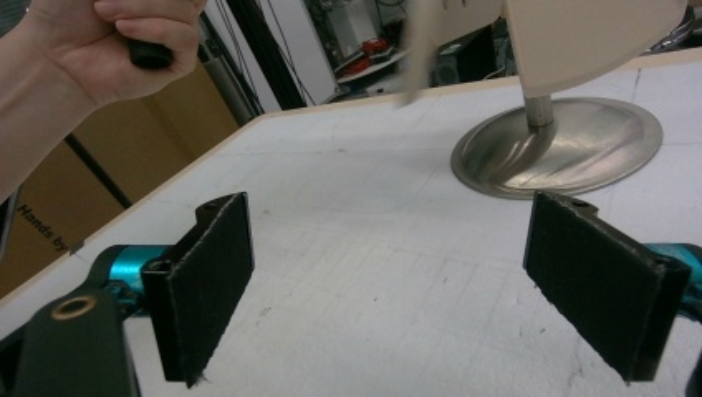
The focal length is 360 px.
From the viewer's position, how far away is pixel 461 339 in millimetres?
182

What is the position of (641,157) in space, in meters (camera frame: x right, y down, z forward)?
(0.187, -0.026, 0.230)

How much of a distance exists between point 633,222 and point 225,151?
22.68 inches

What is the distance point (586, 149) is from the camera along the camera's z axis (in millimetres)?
249

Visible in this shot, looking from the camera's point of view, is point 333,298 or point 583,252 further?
point 333,298

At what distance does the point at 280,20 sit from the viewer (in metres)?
2.23

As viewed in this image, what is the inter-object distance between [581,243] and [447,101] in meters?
0.38

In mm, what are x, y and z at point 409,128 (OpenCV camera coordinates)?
(67, -80, 414)

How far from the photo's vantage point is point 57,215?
160.8 cm

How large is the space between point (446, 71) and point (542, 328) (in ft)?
5.21

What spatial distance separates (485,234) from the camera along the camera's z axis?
0.23 metres

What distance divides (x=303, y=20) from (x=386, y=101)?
7.181 feet

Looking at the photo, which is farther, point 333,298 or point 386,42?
point 386,42

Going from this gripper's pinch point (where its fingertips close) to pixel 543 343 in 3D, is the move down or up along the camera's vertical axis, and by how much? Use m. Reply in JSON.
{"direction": "down", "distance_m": 0.061}

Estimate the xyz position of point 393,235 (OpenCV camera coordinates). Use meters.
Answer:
(0.031, 0.028, 0.269)

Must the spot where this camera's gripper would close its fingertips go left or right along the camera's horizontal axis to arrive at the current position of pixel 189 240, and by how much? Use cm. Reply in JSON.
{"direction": "left", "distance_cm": 4.2}

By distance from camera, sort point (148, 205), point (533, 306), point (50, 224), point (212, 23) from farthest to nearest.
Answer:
point (50, 224) → point (212, 23) → point (148, 205) → point (533, 306)

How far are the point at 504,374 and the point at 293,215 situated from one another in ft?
0.78

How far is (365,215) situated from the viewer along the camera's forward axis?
305 millimetres

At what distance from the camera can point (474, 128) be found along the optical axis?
1.143ft

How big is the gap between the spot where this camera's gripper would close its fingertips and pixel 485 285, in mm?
121

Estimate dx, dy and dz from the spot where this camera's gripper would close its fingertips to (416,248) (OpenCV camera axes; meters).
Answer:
(0.036, 0.029, 0.136)

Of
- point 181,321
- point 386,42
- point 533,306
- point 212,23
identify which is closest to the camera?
point 181,321

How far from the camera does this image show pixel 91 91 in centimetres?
24.1

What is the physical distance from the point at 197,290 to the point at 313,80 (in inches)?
101.65

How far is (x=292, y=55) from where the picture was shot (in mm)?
2330

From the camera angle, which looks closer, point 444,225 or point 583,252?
point 583,252
